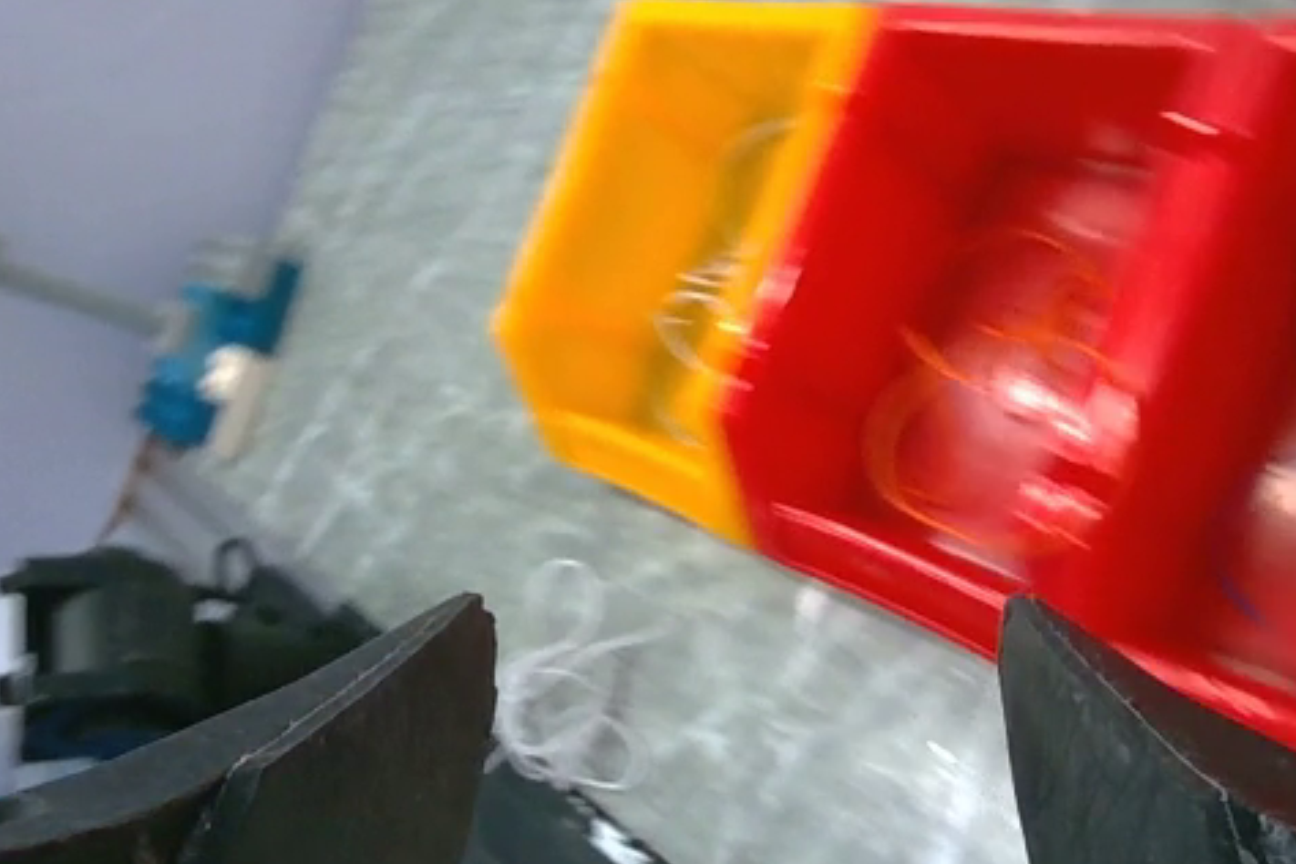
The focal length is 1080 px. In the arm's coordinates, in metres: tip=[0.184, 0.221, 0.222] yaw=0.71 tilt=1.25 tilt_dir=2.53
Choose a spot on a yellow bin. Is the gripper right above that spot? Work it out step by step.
Yellow bin: at (698, 135)
Going straight down, the gripper lands at: (1200, 717)
Gap right in the image ≈ -0.168 m
Gap up in the image ≈ 0.243 m
Image right, in the arm's axes = (cos(yaw), sin(yaw)) = (cos(0.71), sin(0.71)) = (0.758, 0.652)
Image up, in the arm's axes = (-sin(yaw), cos(yaw)) = (-0.652, 0.758)
Move = gap right × image right + gap up × image up = -0.168 × (0.758, 0.652) + 0.243 × (-0.652, 0.758) = (-0.286, 0.075) m
Target = tip + move = (0.184, 0.221) + (-0.286, 0.075) = (-0.102, 0.296) m
Distance to move = √((-0.286)² + 0.075²) = 0.296 m
Lined up (within 0.02 m)? 0.296 ≥ 0.02, so no
